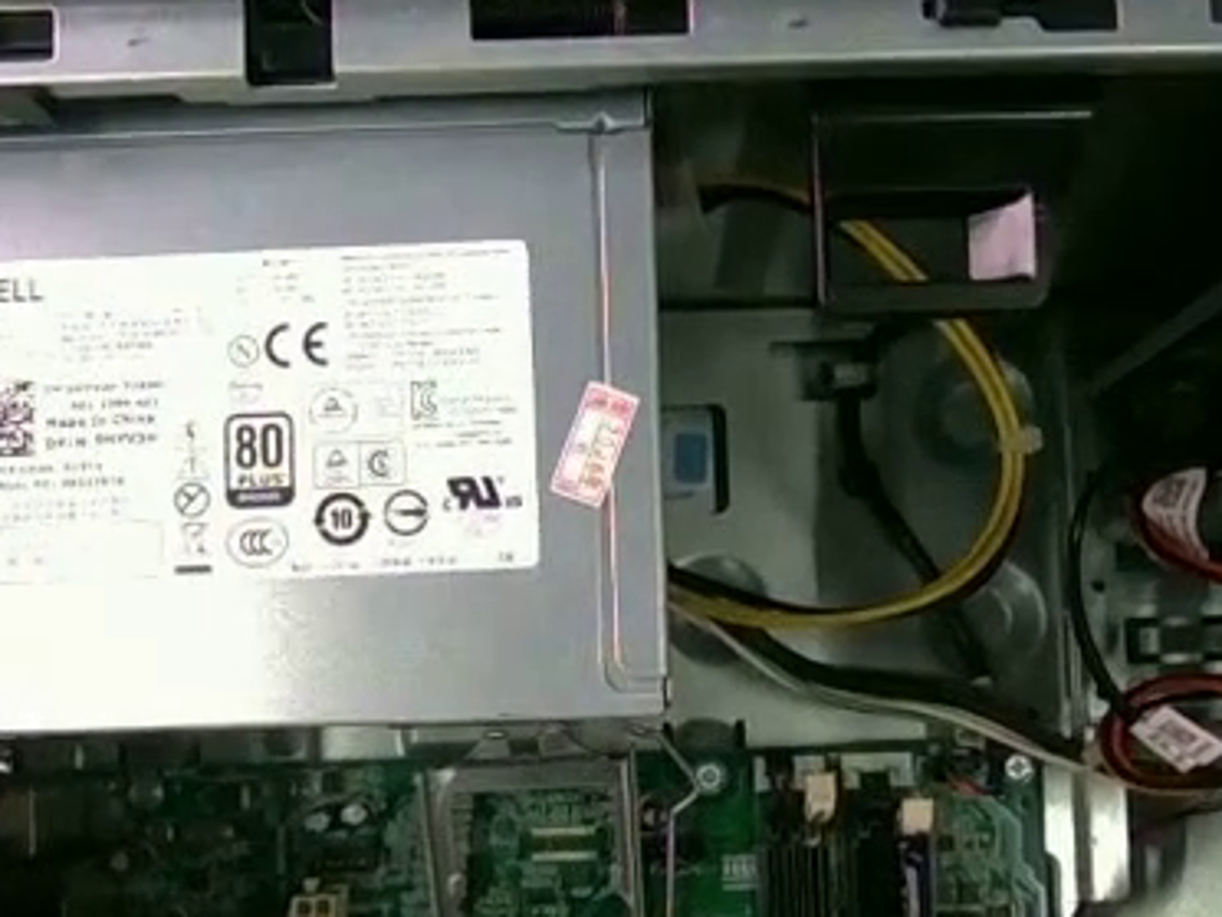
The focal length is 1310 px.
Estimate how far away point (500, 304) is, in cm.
16.8
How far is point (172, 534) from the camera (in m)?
0.166
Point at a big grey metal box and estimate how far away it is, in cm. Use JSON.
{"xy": [159, 422], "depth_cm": 16.7}
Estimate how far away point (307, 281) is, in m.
0.168
